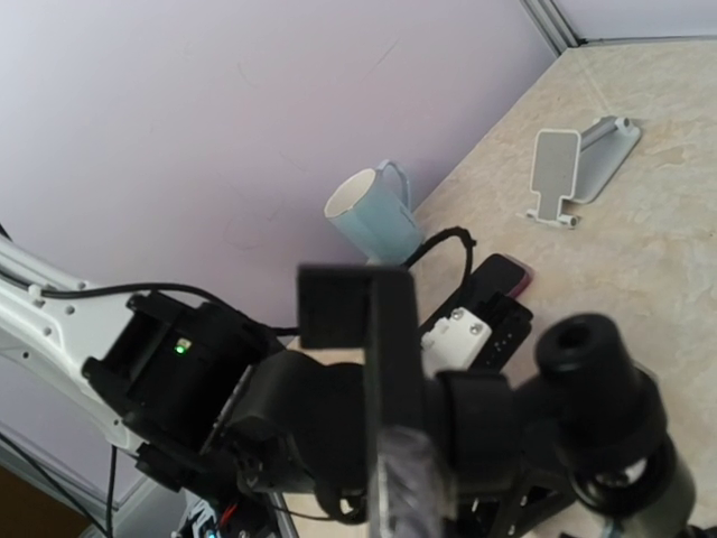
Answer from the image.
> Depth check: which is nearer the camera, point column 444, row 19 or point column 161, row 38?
Point column 161, row 38
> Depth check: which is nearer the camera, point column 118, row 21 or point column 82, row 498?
Point column 118, row 21
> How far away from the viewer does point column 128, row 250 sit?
72.8 cm
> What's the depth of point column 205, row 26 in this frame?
68.3 cm
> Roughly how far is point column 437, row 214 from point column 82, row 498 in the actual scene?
65.6 cm
